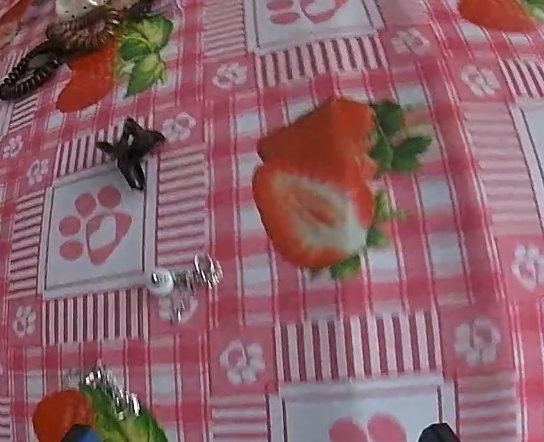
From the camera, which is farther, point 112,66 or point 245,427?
point 112,66

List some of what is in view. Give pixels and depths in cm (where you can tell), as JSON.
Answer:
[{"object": "black coil hair tie", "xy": [30, 74]}, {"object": "silver comb", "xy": [106, 386], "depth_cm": 18.3}]

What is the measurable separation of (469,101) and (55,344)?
9.61 inches

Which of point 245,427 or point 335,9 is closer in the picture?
point 245,427

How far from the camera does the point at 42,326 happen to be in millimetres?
204

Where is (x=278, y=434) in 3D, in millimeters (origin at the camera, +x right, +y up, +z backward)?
(3, -86, -159)

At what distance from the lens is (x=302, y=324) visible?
0.172 meters

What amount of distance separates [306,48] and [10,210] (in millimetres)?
203

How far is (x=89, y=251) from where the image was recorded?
8.31 inches

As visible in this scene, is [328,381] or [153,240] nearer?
[328,381]

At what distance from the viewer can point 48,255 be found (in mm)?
218

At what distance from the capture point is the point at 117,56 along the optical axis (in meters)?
0.260

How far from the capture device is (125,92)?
245 millimetres

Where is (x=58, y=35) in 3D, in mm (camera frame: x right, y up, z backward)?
(-147, 142, -260)

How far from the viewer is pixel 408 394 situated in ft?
0.500

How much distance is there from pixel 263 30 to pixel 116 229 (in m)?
0.141

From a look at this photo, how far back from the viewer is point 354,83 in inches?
8.16

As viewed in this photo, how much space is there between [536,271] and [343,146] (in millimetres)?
103
